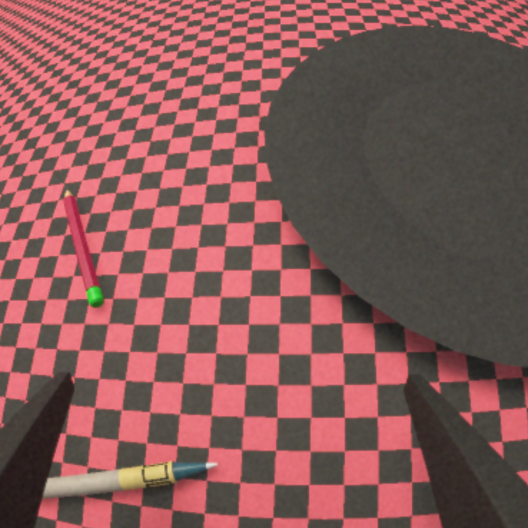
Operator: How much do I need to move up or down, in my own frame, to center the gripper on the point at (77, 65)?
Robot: 0.110m up
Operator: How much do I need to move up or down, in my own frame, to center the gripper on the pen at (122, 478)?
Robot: 0.053m down
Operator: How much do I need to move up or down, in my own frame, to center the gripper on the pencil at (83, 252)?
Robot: 0.004m up
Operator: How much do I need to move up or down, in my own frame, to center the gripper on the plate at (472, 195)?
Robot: 0.037m up
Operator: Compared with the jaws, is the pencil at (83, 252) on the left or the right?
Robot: Left
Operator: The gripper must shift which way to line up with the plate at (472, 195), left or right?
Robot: Right
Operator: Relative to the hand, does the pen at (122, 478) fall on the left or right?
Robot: Left
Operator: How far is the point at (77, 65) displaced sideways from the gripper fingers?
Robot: 0.143m to the left
